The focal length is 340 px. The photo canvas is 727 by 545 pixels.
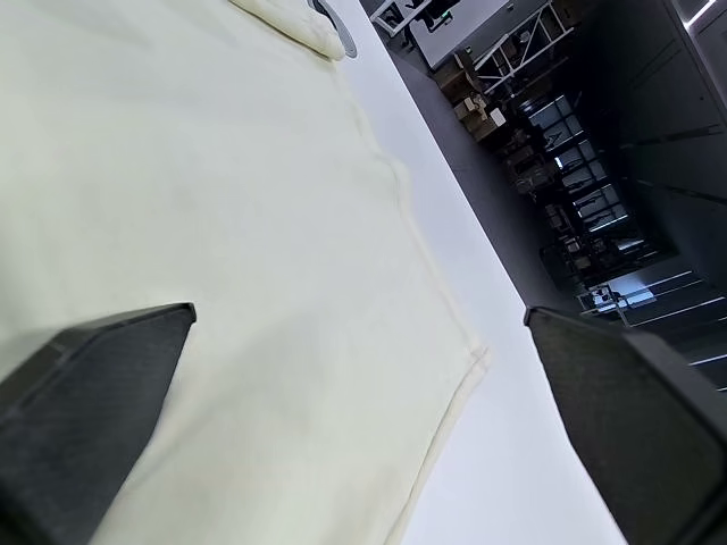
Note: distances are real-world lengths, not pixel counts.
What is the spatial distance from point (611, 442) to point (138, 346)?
0.095 meters

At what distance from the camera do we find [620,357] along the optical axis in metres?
0.062

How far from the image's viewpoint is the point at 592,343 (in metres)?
0.070

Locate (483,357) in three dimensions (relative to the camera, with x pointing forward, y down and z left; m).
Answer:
(0.289, 0.054, -0.102)

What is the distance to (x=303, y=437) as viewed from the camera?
0.433 feet

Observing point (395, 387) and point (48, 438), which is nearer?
point (48, 438)

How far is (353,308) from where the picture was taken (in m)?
0.195

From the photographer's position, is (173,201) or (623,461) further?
(173,201)

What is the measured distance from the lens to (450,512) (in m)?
0.171

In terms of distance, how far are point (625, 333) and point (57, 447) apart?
0.097 meters

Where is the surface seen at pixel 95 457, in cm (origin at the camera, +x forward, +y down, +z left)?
(6.1, 2.9, 4.7)

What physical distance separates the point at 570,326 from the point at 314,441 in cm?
10.1

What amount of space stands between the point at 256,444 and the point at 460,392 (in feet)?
0.515

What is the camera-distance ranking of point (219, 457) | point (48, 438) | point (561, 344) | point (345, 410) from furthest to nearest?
point (345, 410) → point (219, 457) → point (561, 344) → point (48, 438)

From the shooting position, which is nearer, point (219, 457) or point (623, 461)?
point (623, 461)

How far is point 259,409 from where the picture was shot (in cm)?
12.4

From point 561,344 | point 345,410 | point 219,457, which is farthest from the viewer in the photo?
point 345,410

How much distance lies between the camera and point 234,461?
110 mm

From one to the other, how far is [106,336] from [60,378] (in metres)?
0.011

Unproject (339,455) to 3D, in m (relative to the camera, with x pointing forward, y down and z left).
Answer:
(0.141, 0.067, 0.009)

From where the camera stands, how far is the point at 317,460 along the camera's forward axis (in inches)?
5.21

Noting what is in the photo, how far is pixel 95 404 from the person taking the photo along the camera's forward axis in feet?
0.198

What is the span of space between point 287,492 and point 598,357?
0.104 meters
